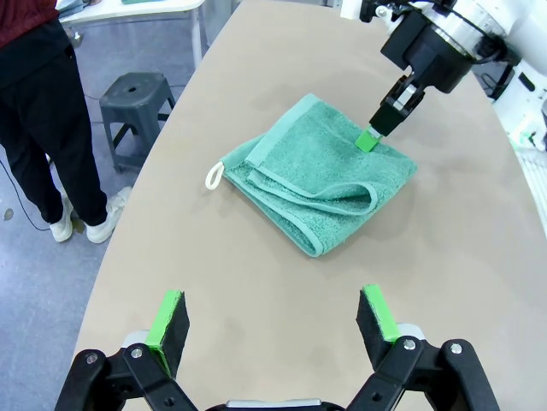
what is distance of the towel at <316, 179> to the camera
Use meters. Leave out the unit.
0.349

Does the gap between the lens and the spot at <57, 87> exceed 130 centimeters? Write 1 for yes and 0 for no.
0

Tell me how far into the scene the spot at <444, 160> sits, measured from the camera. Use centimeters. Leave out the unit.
40.9

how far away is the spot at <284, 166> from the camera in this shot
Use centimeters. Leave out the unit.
35.6

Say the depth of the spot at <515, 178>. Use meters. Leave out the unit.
0.407

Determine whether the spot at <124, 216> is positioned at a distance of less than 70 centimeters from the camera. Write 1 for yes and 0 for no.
1

